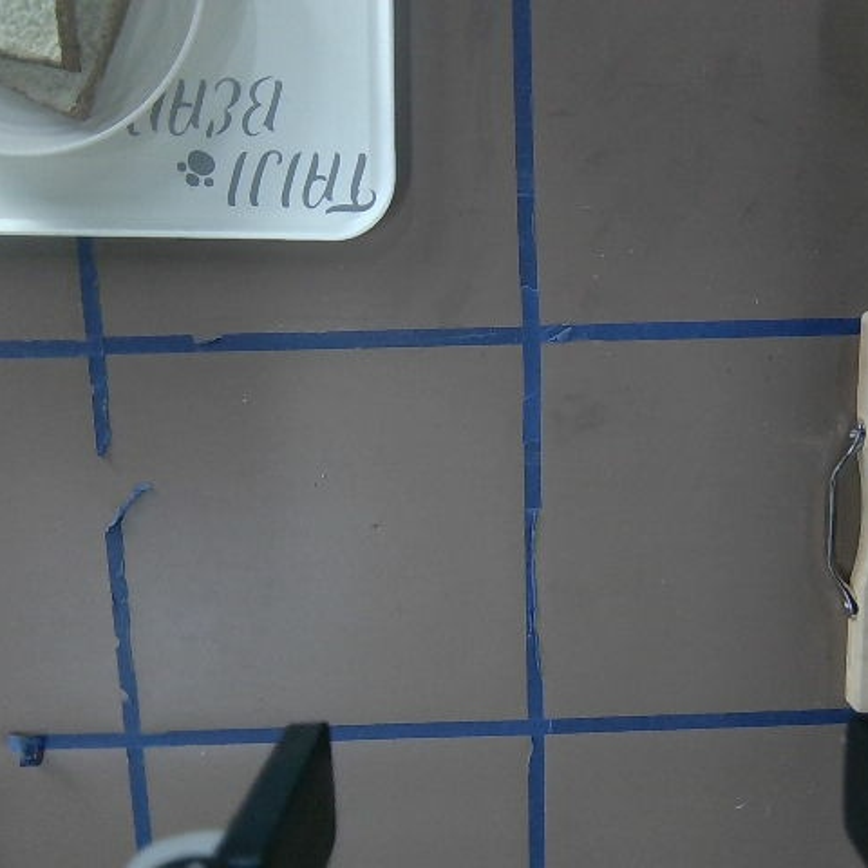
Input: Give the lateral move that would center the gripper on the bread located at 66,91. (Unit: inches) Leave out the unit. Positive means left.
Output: 9.7
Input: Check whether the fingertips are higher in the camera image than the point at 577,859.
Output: yes
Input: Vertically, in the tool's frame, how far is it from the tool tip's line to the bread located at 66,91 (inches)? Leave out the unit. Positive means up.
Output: 8.0
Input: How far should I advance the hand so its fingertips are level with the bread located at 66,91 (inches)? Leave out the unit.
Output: 11.6
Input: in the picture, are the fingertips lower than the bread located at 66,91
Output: yes
